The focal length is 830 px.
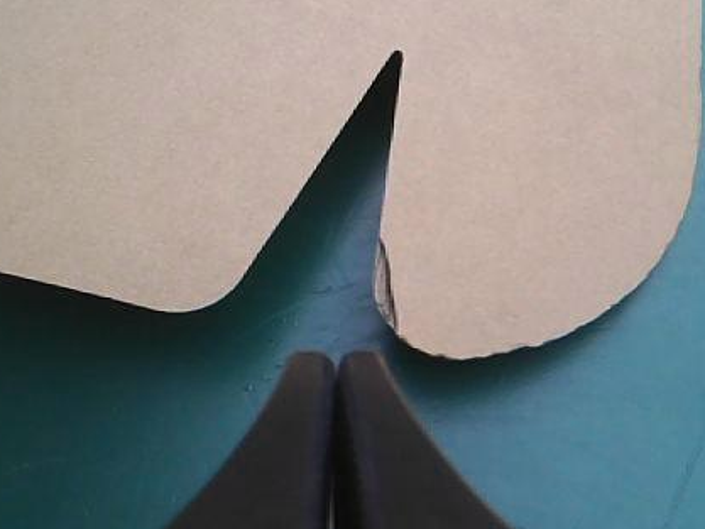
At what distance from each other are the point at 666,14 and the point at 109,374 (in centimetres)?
21.8

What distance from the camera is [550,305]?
0.818 feet

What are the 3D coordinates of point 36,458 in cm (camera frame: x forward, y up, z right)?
(23.8, -5.4, -8.9)

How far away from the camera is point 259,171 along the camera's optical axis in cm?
25.4

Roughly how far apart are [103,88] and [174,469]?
0.384 ft

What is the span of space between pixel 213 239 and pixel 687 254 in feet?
0.464

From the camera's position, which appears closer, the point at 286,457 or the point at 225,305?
the point at 286,457

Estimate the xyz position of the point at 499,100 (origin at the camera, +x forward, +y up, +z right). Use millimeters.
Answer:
(269, 53, 48)

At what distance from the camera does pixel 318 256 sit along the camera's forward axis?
0.849 feet

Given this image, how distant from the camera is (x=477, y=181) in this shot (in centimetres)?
26.5

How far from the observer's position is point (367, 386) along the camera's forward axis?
0.351ft

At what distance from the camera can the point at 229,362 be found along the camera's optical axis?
0.247 metres

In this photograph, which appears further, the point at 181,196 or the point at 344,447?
the point at 181,196

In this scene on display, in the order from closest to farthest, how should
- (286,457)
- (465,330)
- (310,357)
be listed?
1. (286,457)
2. (310,357)
3. (465,330)

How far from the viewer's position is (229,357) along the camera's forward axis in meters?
0.247

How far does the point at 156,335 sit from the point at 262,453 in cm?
16.8

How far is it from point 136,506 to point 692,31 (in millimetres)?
233

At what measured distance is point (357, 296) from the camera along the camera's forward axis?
9.97 inches

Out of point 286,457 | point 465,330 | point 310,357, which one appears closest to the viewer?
point 286,457

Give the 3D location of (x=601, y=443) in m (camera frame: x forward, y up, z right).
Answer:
(0.235, -0.048, 0.067)

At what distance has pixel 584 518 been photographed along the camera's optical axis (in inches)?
8.98

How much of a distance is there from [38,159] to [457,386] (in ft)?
0.463
